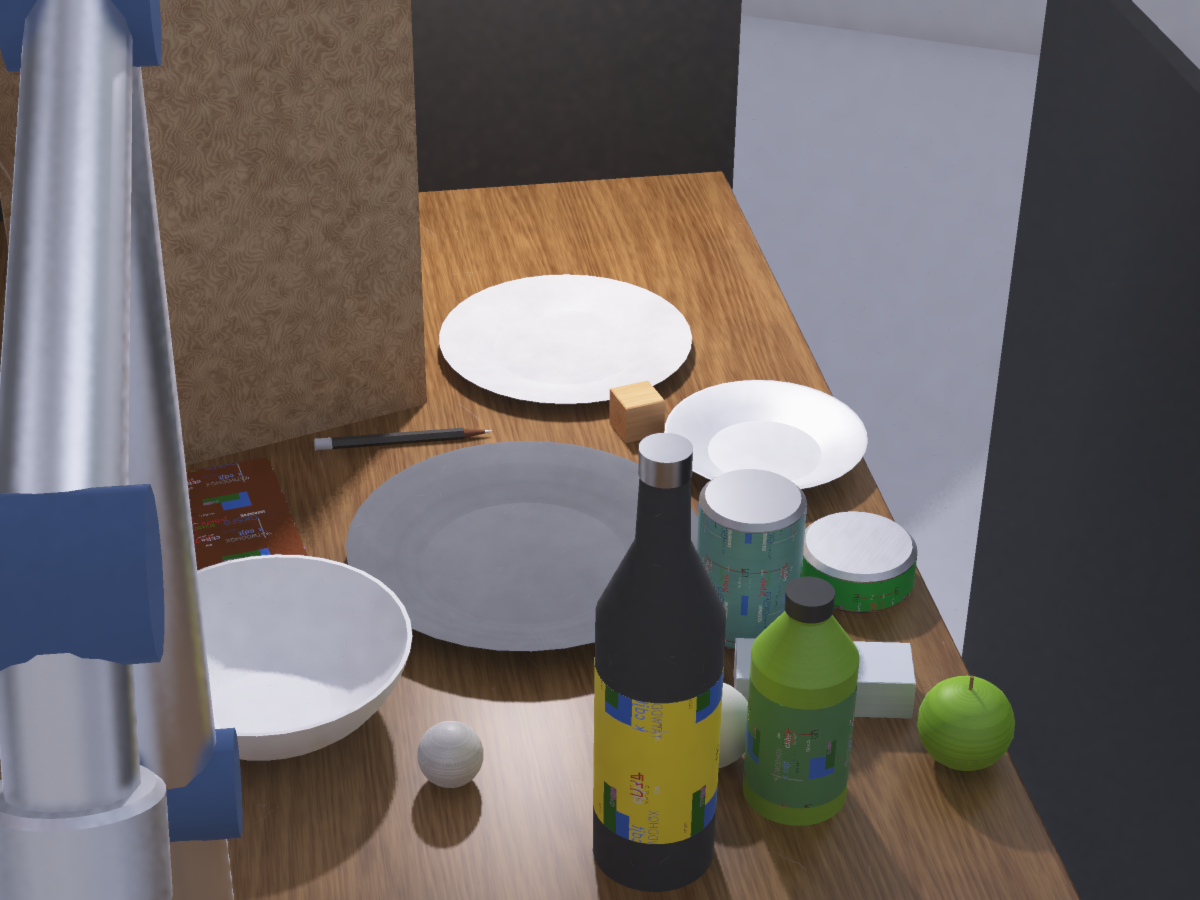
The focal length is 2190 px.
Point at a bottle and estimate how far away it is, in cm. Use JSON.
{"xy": [658, 690], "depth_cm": 124.9}
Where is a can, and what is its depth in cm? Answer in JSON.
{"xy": [861, 560], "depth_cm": 156.5}
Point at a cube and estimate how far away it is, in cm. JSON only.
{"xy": [636, 411], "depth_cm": 173.8}
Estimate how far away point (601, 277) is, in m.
1.979
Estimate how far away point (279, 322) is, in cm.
169.3
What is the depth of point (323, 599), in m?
1.521
